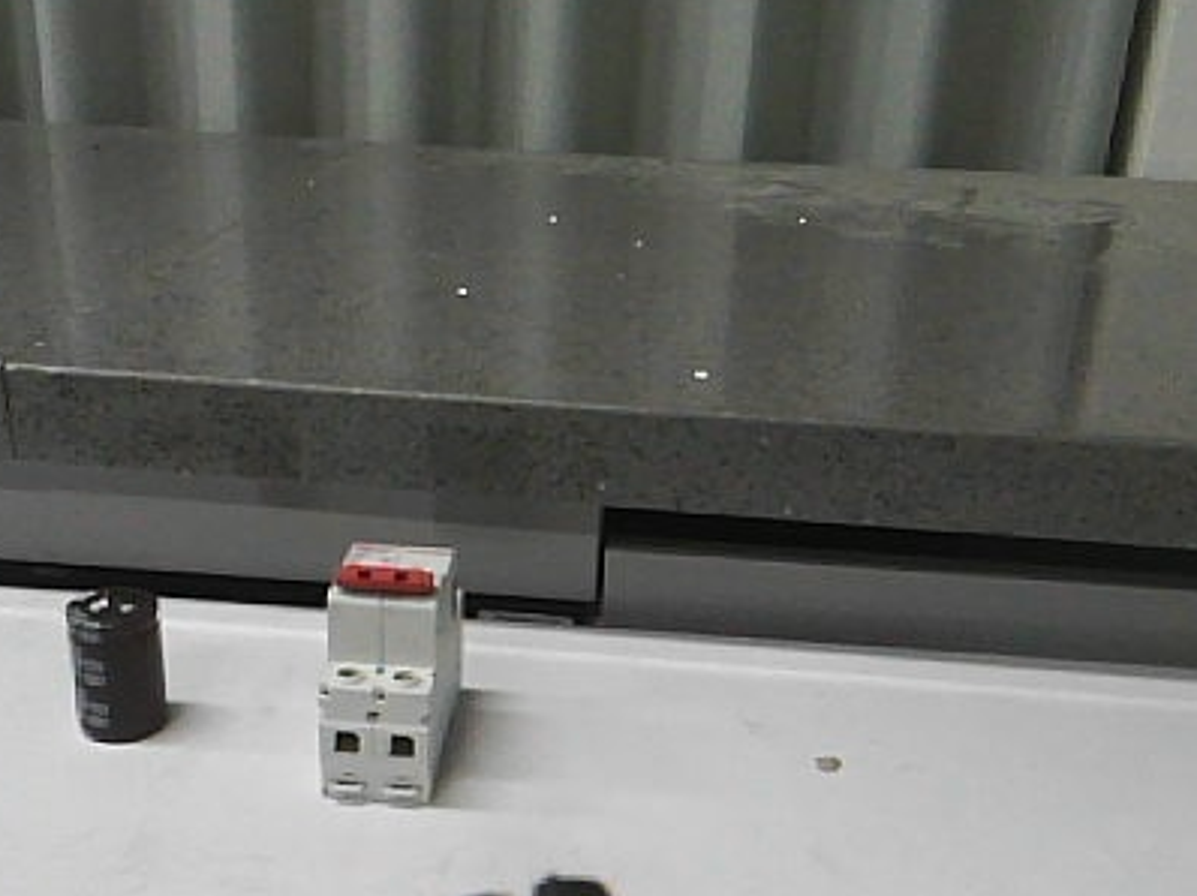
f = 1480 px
The black cylinder near (115, 668) is the target. Which way does the white breaker near (389, 681) have to move in the image to reach it, right or left? Answer: left
width of the black cylinder near (115, 668) more than 0.01 meters? Write 1 for yes and 0 for no. Answer: 1
